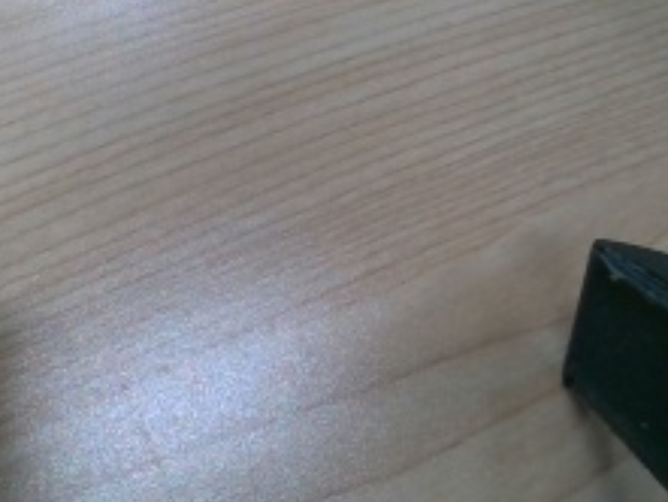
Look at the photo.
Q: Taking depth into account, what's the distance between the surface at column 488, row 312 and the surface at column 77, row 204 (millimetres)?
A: roughly 69 mm
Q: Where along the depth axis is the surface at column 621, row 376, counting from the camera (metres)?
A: roughly 0.09 m
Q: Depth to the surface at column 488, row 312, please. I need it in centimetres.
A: roughly 11 cm
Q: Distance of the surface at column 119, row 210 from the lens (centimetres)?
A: roughly 11 cm
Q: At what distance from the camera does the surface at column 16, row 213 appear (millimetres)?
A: roughly 103 mm
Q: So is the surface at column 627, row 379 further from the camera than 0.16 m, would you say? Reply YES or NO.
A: NO
